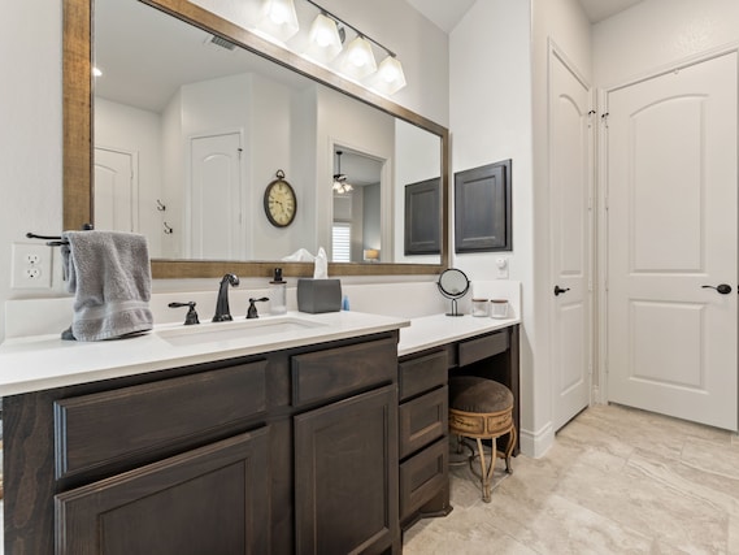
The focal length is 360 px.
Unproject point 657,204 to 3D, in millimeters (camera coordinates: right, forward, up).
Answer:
(2064, 2488, 521)

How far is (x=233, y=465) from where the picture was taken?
0.85 meters

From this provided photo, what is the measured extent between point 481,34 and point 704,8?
1514mm

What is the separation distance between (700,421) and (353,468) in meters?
2.61

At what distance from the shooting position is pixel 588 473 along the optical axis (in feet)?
6.02

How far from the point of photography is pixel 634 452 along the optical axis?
2.03m

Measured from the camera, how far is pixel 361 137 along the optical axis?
197 cm

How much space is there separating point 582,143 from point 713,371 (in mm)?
1782

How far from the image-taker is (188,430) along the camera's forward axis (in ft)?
2.56

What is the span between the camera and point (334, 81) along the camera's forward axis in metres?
1.80

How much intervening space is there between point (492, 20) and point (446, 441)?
95.5 inches

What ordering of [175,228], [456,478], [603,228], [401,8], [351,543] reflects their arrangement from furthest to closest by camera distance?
[603,228]
[401,8]
[456,478]
[175,228]
[351,543]

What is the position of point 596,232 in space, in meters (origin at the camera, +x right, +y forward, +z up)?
(1.79, 2.76, 0.36)

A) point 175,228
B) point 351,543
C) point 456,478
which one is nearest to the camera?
point 351,543

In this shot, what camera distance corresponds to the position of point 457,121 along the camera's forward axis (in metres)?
2.42

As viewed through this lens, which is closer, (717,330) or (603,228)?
(717,330)

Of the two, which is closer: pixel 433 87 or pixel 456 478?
pixel 456 478

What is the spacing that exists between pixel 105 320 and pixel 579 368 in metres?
2.79

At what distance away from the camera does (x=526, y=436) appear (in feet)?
6.70

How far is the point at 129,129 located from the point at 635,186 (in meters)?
3.10

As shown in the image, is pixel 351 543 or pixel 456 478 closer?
pixel 351 543

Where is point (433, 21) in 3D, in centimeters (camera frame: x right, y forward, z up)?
(43, 235, 170)

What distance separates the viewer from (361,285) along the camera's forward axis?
6.35 ft
